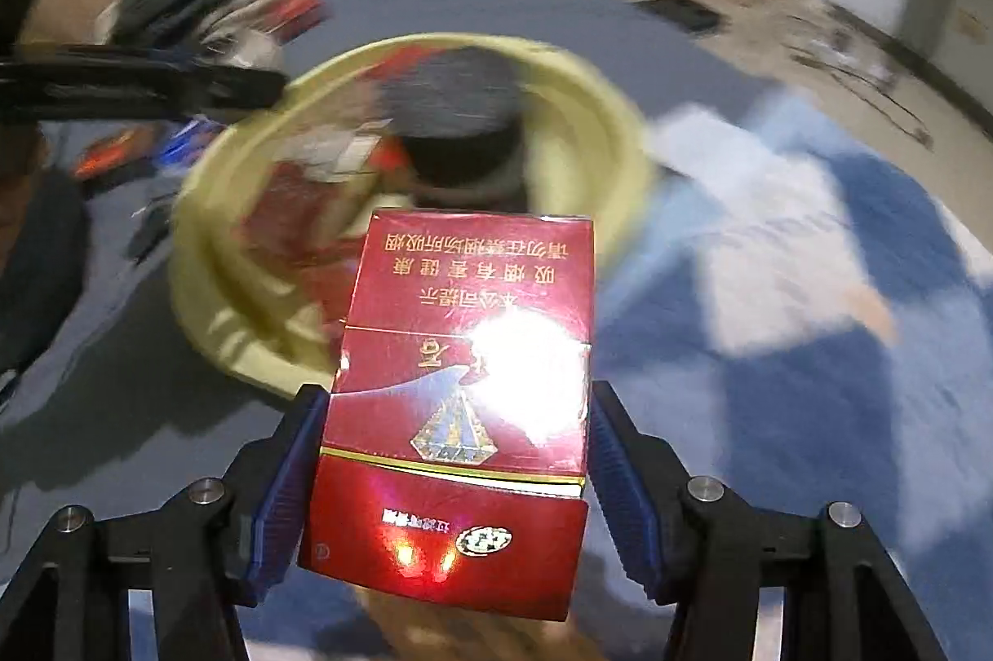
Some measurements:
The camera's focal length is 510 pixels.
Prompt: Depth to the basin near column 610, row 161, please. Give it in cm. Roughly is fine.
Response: about 29 cm

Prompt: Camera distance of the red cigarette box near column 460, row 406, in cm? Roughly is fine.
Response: about 10 cm

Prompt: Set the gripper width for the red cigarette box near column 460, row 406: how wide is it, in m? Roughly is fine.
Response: about 0.05 m

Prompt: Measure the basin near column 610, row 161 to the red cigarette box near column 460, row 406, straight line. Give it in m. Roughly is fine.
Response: about 0.24 m

